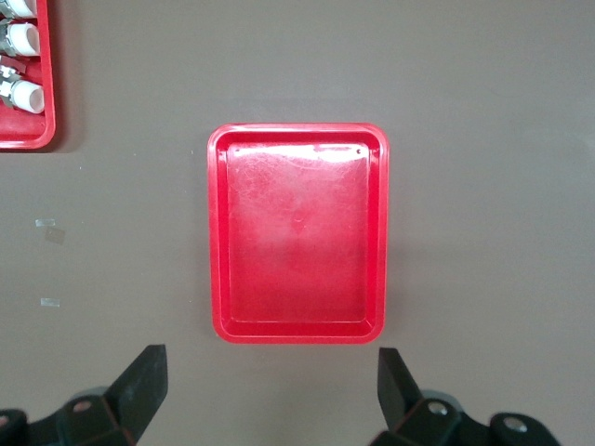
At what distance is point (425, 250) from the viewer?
56.5cm

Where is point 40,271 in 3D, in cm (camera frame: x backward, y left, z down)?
(-57.9, 42.1, 7.7)

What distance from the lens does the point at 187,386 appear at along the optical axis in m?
0.597

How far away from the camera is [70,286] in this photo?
58.1 cm

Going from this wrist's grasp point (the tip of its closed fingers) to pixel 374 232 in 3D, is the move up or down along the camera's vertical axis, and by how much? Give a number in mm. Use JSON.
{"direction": "up", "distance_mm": 47}

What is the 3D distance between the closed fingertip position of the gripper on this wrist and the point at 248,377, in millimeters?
477

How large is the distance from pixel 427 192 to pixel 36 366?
701 millimetres

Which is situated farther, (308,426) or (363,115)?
(308,426)

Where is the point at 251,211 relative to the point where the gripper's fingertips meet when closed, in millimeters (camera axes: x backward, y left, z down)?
(-397, 64, -80)

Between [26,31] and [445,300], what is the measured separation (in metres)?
0.733

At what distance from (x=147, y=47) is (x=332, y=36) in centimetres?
27.8

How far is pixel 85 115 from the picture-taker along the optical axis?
54.9 cm

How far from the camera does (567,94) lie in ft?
1.757

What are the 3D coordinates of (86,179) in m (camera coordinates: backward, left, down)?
(-0.561, 0.334, -0.070)

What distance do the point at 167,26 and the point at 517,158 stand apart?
56.6 centimetres

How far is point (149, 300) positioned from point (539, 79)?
2.281 ft

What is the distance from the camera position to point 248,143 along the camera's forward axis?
1.794 feet

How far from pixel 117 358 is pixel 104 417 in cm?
57.5

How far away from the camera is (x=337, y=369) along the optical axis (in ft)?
1.934

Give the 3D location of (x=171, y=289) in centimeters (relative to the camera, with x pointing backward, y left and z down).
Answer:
(-57.9, 20.7, 10.5)

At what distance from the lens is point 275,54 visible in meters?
0.535

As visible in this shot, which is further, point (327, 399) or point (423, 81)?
point (327, 399)

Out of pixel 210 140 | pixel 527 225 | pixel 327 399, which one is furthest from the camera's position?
pixel 327 399

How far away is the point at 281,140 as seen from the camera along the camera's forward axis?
544mm

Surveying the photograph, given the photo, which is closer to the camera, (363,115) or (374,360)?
(363,115)

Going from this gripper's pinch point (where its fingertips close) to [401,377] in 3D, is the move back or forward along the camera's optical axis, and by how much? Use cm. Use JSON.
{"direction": "back", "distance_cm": 4.2}

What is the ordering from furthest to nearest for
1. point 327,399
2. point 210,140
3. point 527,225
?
point 327,399, point 527,225, point 210,140
